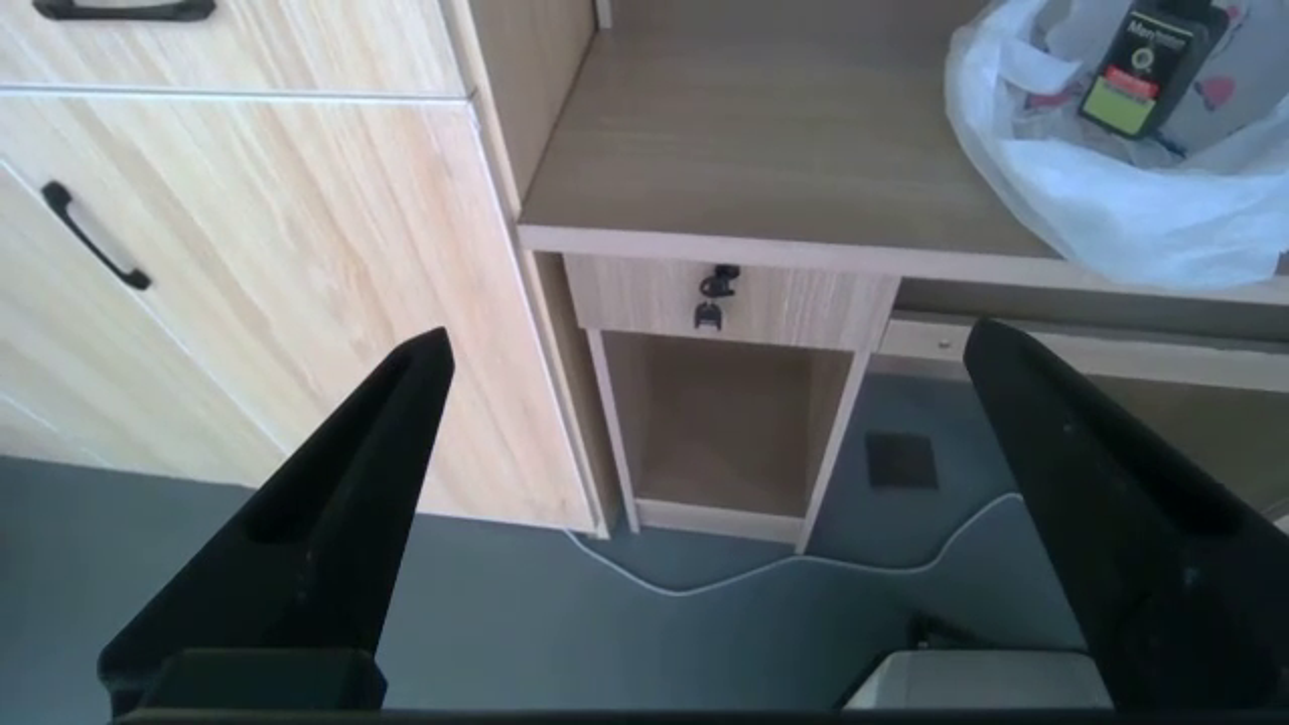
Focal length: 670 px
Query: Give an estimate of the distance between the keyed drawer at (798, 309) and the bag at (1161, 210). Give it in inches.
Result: about 10.5 in
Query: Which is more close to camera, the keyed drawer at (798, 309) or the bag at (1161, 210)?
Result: the bag
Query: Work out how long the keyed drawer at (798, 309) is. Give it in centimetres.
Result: about 27.6 cm
